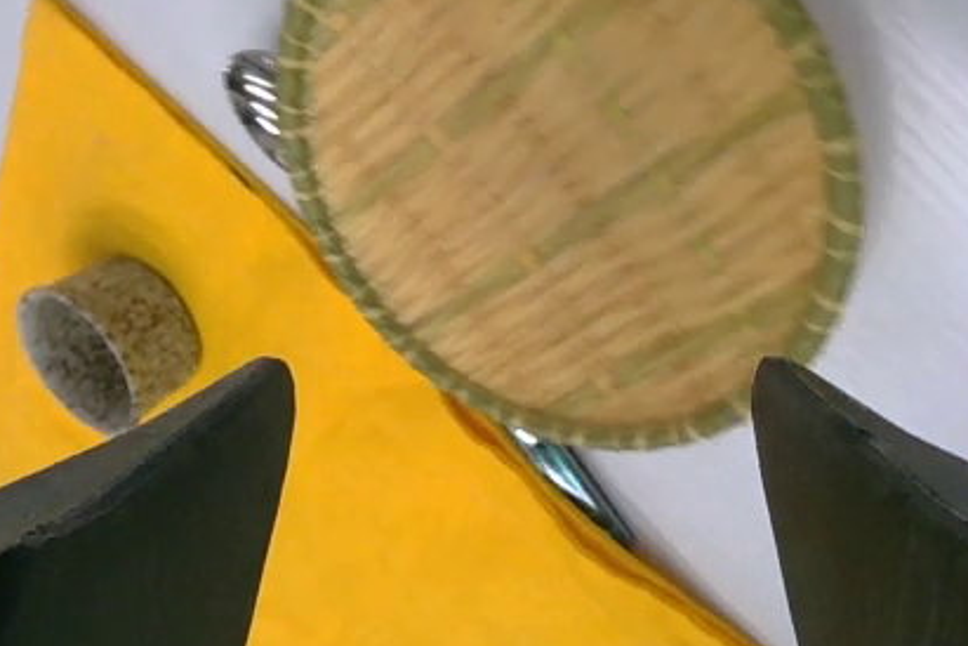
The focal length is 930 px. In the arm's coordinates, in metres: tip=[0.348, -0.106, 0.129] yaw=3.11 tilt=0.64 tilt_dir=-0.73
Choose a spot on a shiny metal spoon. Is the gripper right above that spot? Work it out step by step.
Shiny metal spoon: pixel (248, 74)
Where the gripper would land: (734, 160)
Offset right in the picture ≈ -0.157 m
Offset up in the picture ≈ -0.001 m
Picture right, in the arm's axes = (cos(yaw), sin(yaw)) = (cos(3.11), sin(3.11)) = (-1.000, 0.032)
Picture up, in the arm's axes = (-sin(yaw), cos(yaw)) = (-0.032, -1.000)
Move = offset right × picture right + offset up × picture up = -0.157 × (-1.000, 0.032) + (-0.001) × (-0.032, -1.000) = (0.157, -0.004) m
New position = tip + move = (0.348, -0.106) + (0.157, -0.004) = (0.505, -0.110) m
Distance to move = √(0.157² + (-0.004)²) = 0.157 m
Lined up (within 0.02 m)? 0.157 ≥ 0.02, so no
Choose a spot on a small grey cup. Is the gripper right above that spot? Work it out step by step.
Small grey cup: pixel (107, 333)
Where the gripper would land: (734, 160)
Offset right in the picture ≈ -0.237 m
Offset up in the picture ≈ -0.115 m
Picture right, in the arm's axes = (cos(yaw), sin(yaw)) = (cos(3.11), sin(3.11)) = (-1.000, 0.032)
Picture up, in the arm's axes = (-sin(yaw), cos(yaw)) = (-0.032, -1.000)
Move = offset right × picture right + offset up × picture up = -0.237 × (-1.000, 0.032) + (-0.115) × (-0.032, -1.000) = (0.241, 0.107) m
New position = tip + move = (0.348, -0.106) + (0.241, 0.107) = (0.589, 0.001) m
Distance to move = √(0.241² + 0.107²) = 0.264 m
Lined up (within 0.02 m)? 0.264 ≥ 0.02, so no
